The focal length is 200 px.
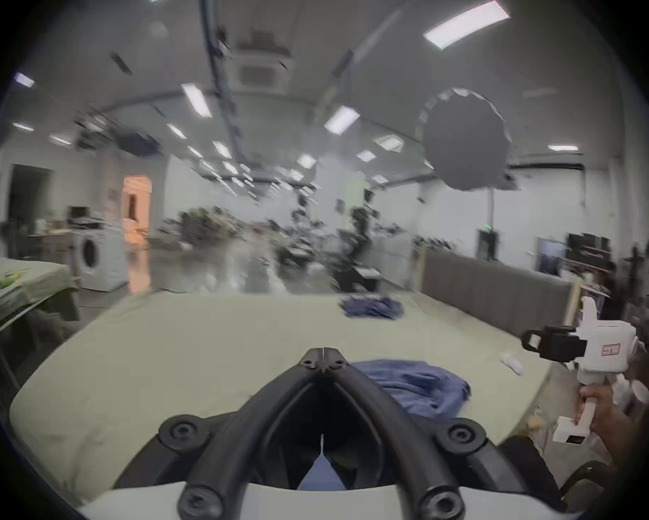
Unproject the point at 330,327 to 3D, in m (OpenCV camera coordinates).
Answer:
(0.024, 0.287, 0.829)

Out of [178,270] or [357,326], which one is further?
[178,270]

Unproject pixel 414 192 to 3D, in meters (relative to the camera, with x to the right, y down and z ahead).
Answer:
(1.440, -1.085, 2.947)

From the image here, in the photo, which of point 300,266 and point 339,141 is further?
point 339,141

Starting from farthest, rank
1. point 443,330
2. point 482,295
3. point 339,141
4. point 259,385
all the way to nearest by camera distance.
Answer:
point 339,141
point 482,295
point 443,330
point 259,385

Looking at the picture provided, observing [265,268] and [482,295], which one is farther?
[265,268]

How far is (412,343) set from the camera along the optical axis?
2.361ft

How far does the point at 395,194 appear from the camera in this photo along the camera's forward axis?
3444mm

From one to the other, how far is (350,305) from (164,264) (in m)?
4.121

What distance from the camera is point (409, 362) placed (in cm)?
56.0

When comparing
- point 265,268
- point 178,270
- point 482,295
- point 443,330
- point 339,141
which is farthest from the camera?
point 339,141

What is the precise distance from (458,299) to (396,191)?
9.000ft

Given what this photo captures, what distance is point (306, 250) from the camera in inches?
182.64

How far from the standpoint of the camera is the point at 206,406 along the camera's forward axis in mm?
321

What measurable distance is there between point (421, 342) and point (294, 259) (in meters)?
3.727

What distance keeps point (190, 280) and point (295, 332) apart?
281.0cm

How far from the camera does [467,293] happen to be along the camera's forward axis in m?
1.086

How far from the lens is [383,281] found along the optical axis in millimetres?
3711

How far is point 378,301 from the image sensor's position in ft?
3.523

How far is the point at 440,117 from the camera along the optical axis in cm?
119.7

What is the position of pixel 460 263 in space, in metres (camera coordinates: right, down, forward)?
(0.910, 0.017, 1.159)

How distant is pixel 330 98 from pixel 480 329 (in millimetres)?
5607

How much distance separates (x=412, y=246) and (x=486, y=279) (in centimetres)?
211.9
